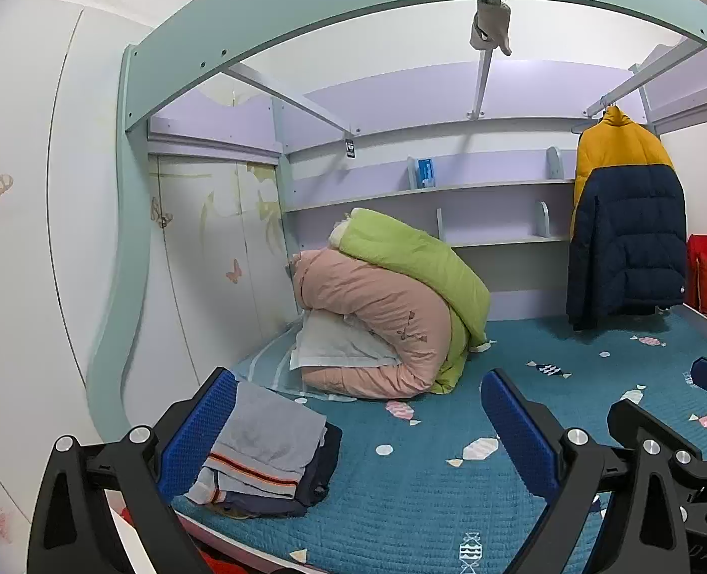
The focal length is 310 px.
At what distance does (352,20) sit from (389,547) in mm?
1938

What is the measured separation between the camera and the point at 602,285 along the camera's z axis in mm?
797

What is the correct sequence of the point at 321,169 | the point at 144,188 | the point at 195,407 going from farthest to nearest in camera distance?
the point at 321,169
the point at 144,188
the point at 195,407

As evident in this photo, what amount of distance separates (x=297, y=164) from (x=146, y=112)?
0.926 m

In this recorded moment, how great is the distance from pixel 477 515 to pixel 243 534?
452 mm

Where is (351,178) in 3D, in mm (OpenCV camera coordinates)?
(-9, -489, 1346)

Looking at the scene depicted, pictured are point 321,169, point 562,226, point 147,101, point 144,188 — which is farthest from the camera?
point 321,169

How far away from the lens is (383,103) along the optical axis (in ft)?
3.921

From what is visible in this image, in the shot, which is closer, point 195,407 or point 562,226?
point 195,407

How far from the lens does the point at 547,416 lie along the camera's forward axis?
2.98 inches

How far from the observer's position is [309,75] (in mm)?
1276

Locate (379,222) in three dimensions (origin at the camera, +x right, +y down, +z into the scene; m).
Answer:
(0.087, -0.214, 1.013)

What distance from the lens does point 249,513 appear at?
462 mm

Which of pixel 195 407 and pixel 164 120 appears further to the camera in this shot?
pixel 164 120

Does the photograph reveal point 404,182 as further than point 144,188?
Yes

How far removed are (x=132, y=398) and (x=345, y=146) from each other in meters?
1.310

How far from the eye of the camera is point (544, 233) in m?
1.032

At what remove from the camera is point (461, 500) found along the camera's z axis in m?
0.474

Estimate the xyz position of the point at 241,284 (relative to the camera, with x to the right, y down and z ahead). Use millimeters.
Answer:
(-434, -9, 1152)

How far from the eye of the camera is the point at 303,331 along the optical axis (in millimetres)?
993

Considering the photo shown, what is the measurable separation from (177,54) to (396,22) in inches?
43.82

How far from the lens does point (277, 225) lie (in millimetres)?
1394

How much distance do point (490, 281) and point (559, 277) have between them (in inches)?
13.10
